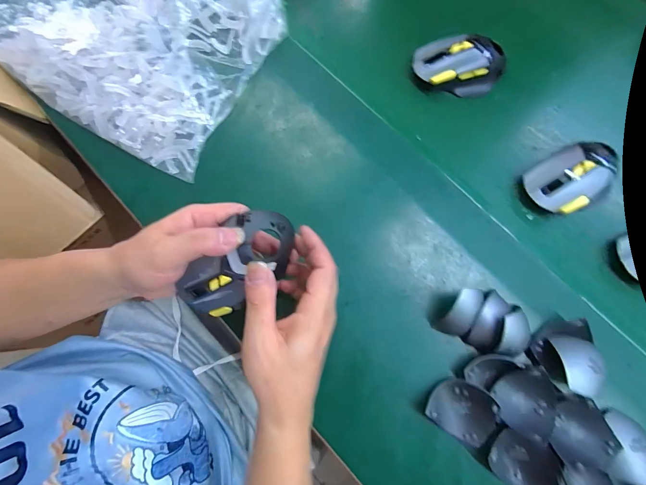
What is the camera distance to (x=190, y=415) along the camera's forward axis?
13.27 inches

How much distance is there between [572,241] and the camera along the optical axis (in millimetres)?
364

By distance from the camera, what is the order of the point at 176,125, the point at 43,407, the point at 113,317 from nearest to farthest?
the point at 43,407 < the point at 176,125 < the point at 113,317

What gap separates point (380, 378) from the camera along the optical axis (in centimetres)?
32.7

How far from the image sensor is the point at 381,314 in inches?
13.30

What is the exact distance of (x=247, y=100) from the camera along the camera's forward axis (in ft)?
1.293

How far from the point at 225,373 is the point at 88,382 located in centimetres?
16.9

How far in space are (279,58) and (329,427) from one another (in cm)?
43.7

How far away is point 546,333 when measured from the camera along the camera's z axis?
12.75 inches

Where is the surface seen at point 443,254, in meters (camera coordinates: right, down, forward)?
(0.139, 0.014, 0.356)

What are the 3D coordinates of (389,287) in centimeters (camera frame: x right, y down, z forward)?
(7.5, 5.0, 34.7)

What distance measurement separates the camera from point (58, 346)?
14.40 inches

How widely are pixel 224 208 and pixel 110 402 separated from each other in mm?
217

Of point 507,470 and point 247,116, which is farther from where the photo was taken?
point 247,116

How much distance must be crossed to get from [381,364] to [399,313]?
0.188ft

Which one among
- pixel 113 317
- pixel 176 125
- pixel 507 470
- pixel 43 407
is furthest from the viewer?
pixel 113 317

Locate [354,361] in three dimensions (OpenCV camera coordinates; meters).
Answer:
(0.033, 0.126, 0.327)

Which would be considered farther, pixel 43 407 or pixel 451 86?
pixel 451 86

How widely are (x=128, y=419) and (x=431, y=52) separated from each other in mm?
524

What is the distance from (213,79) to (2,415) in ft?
1.256

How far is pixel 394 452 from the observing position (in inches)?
12.40

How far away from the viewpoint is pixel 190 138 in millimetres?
374

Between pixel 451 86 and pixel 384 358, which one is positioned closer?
pixel 384 358
